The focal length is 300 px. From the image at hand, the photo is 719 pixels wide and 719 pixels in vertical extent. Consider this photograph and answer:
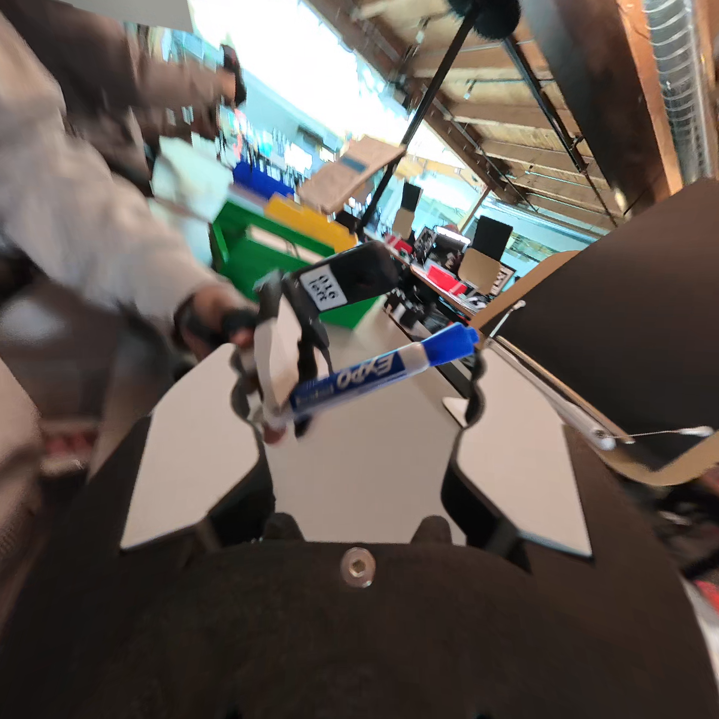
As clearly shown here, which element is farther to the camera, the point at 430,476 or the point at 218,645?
the point at 430,476

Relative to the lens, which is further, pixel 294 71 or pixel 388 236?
pixel 294 71

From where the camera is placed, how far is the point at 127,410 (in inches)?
9.26

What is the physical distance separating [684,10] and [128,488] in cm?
324.9

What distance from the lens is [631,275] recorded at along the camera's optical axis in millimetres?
445

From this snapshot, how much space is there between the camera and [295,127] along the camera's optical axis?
4.940m

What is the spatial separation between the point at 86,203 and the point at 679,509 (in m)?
4.258

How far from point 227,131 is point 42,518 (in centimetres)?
487.5

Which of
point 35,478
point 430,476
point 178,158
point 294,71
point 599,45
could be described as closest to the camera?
point 35,478

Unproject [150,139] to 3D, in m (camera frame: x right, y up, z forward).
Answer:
(-0.733, 0.773, 1.059)

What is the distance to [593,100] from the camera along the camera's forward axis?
8.194 feet

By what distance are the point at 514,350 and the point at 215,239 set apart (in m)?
0.519

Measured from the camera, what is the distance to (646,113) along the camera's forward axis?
2.802 m

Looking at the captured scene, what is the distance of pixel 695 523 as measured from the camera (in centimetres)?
277.5

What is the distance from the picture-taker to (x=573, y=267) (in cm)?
49.4

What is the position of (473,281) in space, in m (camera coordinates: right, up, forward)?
(0.836, 0.575, 2.211)

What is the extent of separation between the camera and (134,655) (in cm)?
4.1

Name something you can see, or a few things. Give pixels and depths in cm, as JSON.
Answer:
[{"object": "dark panel", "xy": [622, 311], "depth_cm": 42.5}, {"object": "marker", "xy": [373, 375], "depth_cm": 15.4}]
